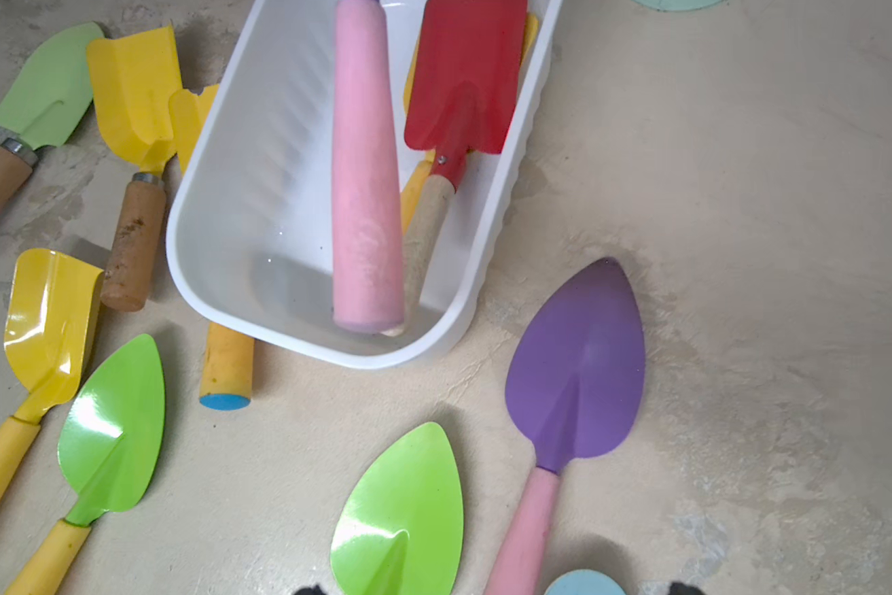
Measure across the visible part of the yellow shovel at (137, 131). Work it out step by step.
True size ≈ 18.1 cm
Edge pixels: (132, 35), (148, 297)
Size in the image = √((148 − 132)² + (297 − 35)²) = 262 px
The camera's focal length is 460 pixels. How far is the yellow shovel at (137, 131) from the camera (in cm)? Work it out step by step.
Distance = focal length × true size ÷ size in the image = 460 × 18.1 ÷ 262 = 31.8 cm
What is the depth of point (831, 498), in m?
0.238
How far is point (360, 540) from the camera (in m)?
0.261
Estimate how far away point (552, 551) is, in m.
0.254
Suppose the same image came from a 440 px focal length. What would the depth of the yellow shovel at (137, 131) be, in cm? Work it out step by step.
Distance = focal length × true size ÷ size in the image = 440 × 18.1 ÷ 262 = 30.4 cm
